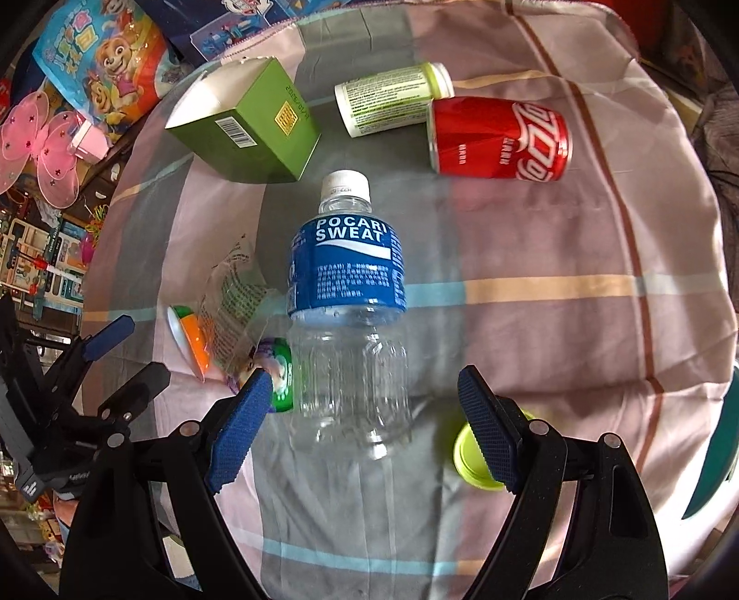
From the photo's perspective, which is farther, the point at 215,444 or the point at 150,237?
the point at 150,237

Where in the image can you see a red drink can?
[499,139]

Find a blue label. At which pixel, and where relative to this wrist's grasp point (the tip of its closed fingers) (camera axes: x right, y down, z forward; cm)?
(346, 269), offset (-1.0, -4.9, -0.3)

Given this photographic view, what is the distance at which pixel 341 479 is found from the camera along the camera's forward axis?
0.17 m

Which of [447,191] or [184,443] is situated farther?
[447,191]

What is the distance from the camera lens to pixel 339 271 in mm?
126

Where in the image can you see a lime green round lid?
[471, 459]

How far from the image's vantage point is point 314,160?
0.22 metres

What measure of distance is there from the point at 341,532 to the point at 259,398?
0.475ft

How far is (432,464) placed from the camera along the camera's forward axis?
0.15 m

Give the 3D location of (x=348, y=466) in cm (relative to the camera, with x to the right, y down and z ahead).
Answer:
(-1.1, 11.3, 16.5)

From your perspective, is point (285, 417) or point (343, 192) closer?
point (343, 192)

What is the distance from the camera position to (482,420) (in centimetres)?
8.6

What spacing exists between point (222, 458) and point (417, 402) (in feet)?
0.41

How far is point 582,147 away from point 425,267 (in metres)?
0.18

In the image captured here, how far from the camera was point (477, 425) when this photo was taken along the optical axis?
0.09m

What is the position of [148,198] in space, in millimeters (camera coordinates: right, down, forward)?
(-317, -144, 306)

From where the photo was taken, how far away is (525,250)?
0.544 feet

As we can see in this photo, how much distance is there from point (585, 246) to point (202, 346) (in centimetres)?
28.9

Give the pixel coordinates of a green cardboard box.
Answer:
[250,125]

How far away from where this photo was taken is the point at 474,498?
14.1 centimetres
